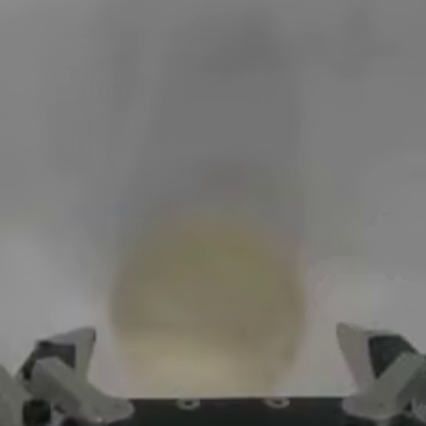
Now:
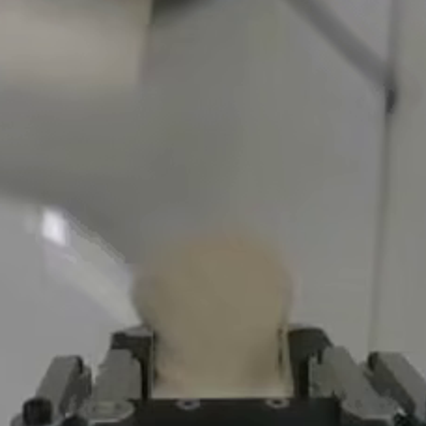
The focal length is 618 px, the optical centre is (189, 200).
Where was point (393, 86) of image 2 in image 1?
out of view
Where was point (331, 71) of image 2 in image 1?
out of view
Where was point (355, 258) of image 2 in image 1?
out of view
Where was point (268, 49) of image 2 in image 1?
out of view
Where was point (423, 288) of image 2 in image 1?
out of view
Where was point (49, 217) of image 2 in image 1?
out of view
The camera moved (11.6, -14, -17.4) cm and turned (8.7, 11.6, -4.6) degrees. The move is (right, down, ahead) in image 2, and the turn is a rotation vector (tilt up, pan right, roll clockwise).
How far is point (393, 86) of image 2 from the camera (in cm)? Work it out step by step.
In image 1: out of view, so can't triangulate
Estimated depth ≈ 56.5 cm
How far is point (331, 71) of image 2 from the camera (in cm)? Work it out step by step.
In image 1: out of view, so can't triangulate
Estimated depth ≈ 54.2 cm
